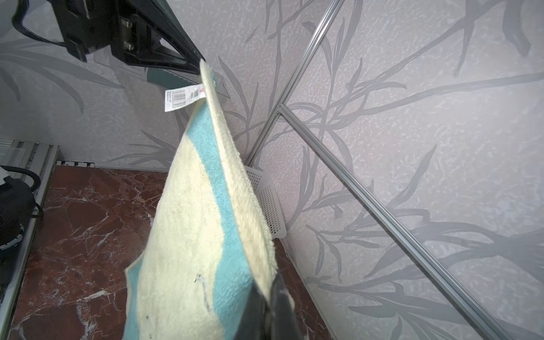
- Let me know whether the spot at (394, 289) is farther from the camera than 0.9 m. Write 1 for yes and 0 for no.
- 0
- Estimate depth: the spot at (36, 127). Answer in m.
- Approximately 0.572 m.
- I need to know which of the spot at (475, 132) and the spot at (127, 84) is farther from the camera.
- The spot at (127, 84) is farther.
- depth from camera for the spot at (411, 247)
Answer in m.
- Looks like 0.494 m.
